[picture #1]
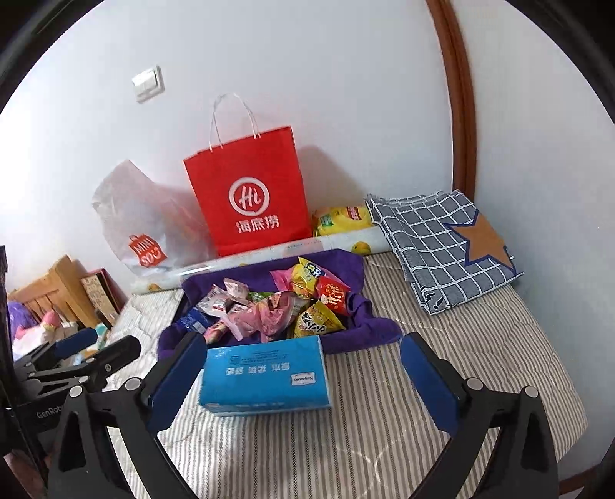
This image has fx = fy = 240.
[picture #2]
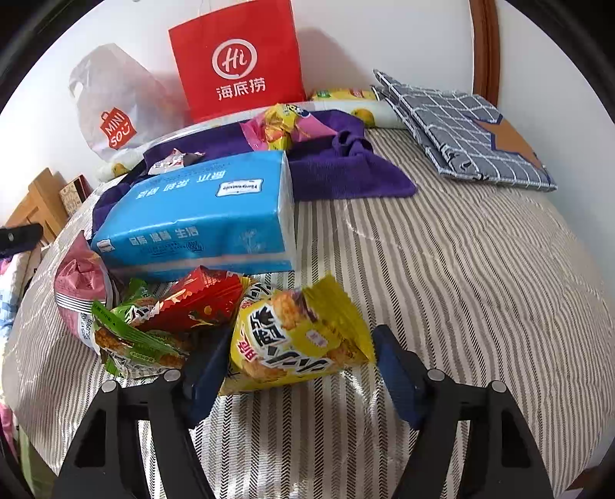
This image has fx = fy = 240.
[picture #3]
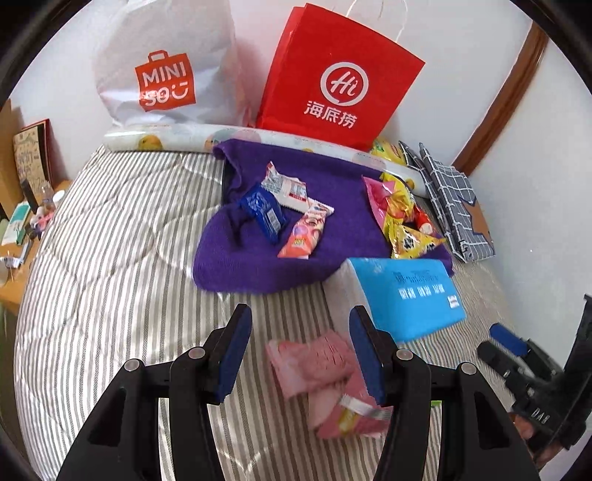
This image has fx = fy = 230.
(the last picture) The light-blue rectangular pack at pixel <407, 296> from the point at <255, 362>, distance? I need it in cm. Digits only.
14.7

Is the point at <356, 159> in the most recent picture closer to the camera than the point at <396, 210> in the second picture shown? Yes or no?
no

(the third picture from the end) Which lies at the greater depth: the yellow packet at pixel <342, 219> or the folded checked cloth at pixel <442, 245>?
yellow packet

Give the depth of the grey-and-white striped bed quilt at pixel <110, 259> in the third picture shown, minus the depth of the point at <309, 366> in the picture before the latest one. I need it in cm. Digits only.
7.6

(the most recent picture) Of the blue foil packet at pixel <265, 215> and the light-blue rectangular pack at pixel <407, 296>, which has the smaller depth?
light-blue rectangular pack

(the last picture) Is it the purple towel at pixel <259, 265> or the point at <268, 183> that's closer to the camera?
purple towel at pixel <259, 265>

